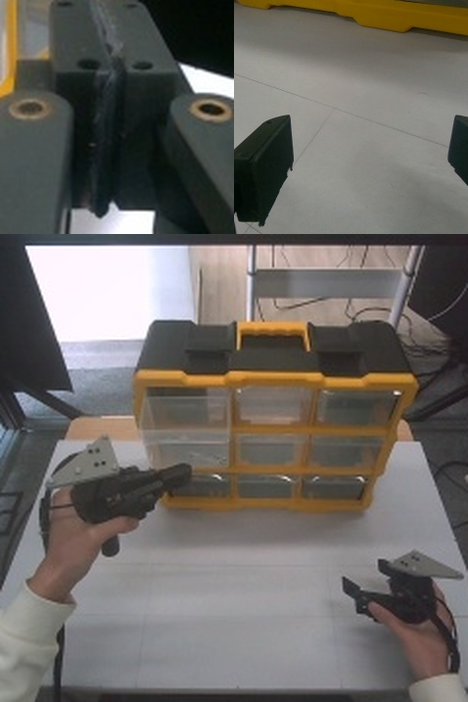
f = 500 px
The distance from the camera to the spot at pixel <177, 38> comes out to 134.4 cm.
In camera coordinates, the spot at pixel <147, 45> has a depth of 10.0 cm.
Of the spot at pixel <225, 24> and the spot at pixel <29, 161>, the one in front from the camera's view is the spot at pixel <29, 161>.
